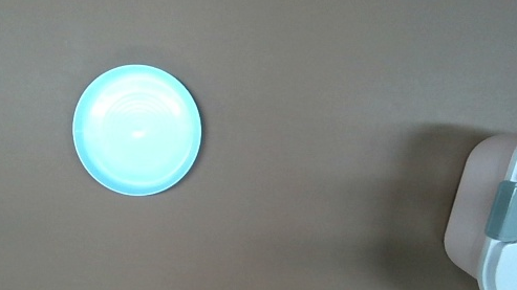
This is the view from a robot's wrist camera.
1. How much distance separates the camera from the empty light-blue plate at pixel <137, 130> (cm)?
58.8 centimeters.
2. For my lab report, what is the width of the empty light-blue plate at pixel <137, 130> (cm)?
It measures about 18.6 centimeters.
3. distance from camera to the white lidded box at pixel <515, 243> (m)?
0.437 meters from the camera.
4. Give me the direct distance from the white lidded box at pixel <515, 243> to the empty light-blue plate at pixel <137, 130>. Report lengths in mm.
~483 millimeters
